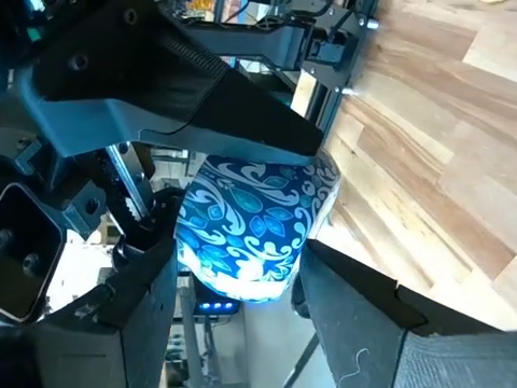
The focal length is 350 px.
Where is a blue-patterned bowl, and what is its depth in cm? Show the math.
Location: (254, 204)
Edges: (192, 181), (304, 241)
Size in the image = √((304 − 192)² + (241 − 181)²) = 127 px
Real size ≈ 3.9 cm
Depth = focal length × real size / size in the image = 350 × 3.9 / 127 = 10.7 cm
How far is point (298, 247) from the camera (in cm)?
10.7
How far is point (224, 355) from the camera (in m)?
3.62
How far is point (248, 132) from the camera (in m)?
0.10
